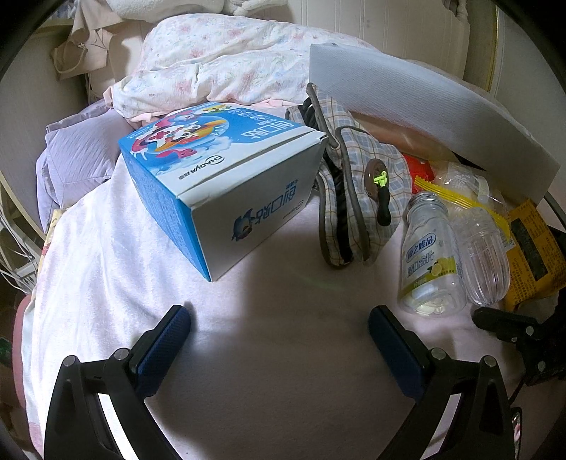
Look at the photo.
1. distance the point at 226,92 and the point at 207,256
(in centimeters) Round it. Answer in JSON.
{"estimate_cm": 30}
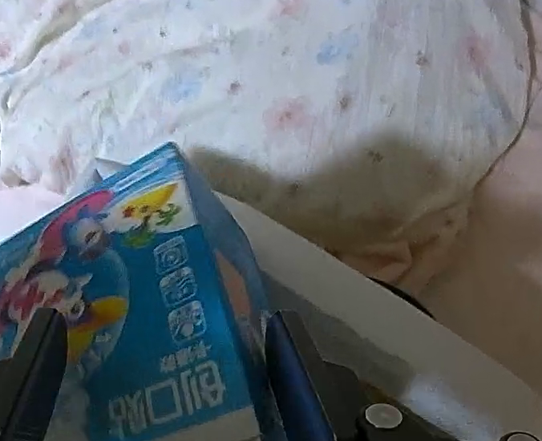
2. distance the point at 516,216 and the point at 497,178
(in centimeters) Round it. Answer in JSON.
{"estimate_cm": 3}
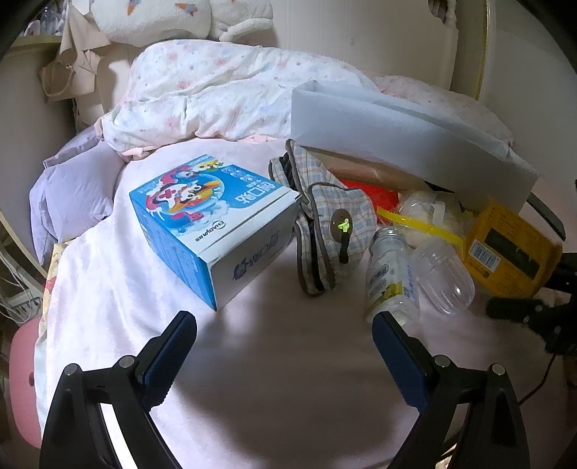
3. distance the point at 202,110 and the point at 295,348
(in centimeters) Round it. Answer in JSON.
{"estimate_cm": 35}
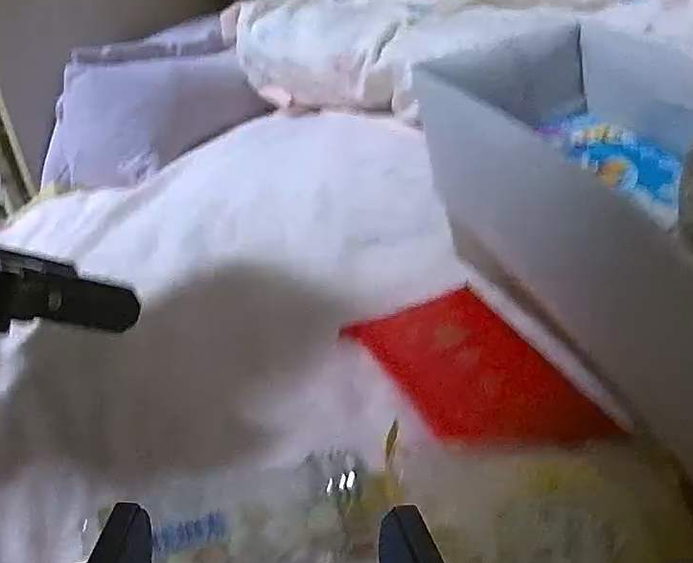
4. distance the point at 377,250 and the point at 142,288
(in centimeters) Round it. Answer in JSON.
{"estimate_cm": 12}
